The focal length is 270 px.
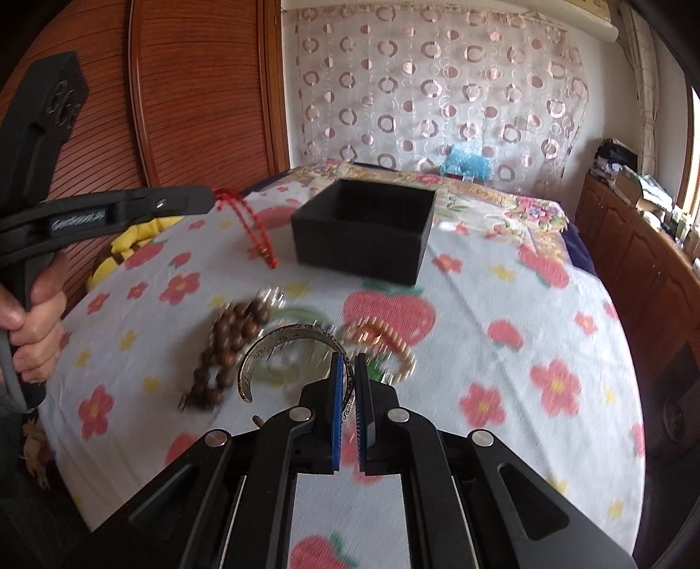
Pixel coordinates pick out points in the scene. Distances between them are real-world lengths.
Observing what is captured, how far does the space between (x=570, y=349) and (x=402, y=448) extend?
0.22m

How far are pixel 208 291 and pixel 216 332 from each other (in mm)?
99

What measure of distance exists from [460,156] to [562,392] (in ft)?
6.64

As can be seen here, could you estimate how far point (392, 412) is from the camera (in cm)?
7.8

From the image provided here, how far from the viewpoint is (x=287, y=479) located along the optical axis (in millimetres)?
52

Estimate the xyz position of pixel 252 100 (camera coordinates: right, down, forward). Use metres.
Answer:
(-0.464, -0.935, 0.982)

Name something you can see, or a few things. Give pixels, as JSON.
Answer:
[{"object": "pale green jade bangle", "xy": [298, 315]}, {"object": "open silver cuff bangle", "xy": [280, 350]}]

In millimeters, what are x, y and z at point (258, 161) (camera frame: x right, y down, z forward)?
(-458, -675, 1193)

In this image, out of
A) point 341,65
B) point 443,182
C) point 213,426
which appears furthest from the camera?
point 341,65

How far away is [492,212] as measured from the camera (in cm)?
103.2

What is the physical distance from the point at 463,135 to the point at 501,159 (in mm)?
341

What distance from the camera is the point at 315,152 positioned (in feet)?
6.96

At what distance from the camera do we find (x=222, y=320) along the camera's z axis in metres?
0.19

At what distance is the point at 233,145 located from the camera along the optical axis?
1004mm

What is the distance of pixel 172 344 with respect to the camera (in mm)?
205

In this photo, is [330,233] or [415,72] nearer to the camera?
[330,233]

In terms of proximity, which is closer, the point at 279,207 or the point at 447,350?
the point at 447,350

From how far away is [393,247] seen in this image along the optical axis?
230mm
